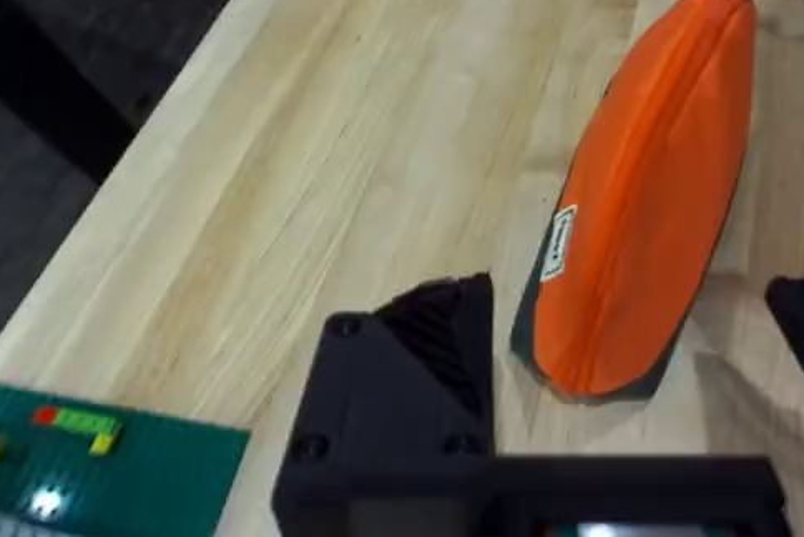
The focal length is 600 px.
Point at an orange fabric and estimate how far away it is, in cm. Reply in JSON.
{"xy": [661, 145], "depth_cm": 25.8}
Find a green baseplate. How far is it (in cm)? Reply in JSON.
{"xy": [150, 489], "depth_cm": 29.8}
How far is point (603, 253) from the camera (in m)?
0.237
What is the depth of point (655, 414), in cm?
29.3
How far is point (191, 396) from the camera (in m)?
0.323
